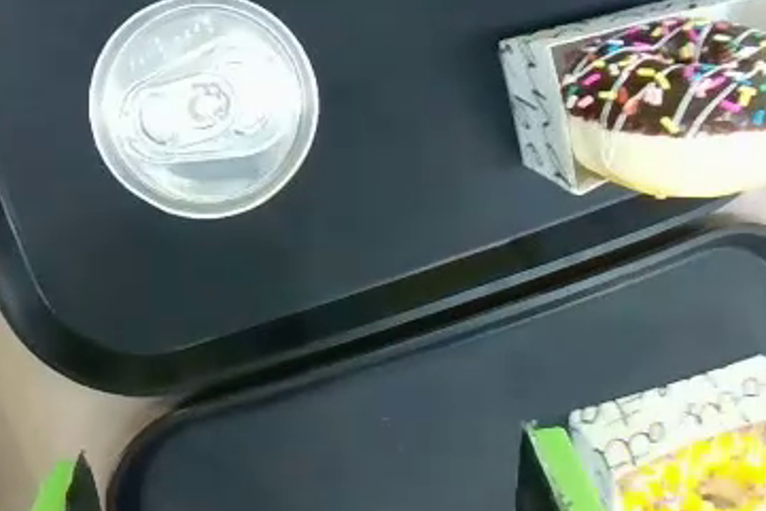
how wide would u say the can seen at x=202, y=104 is Approximately 86 mm.
